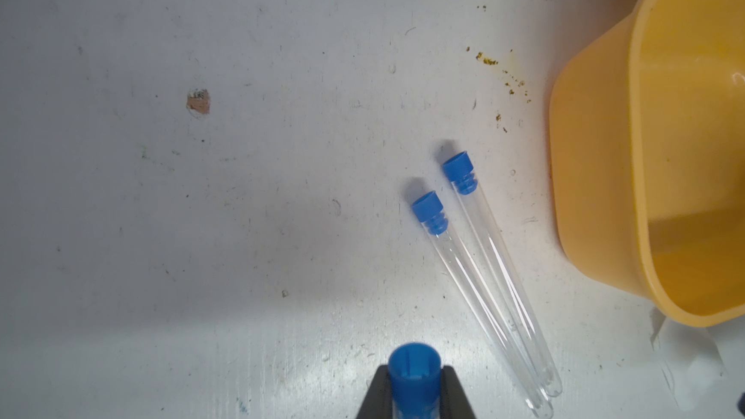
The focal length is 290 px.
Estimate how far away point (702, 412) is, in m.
0.243
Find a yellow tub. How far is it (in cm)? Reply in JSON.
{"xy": [669, 101], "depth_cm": 22.0}
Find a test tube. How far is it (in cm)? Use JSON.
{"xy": [458, 167], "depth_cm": 16.3}
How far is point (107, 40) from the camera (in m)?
0.127
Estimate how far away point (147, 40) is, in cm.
13.1
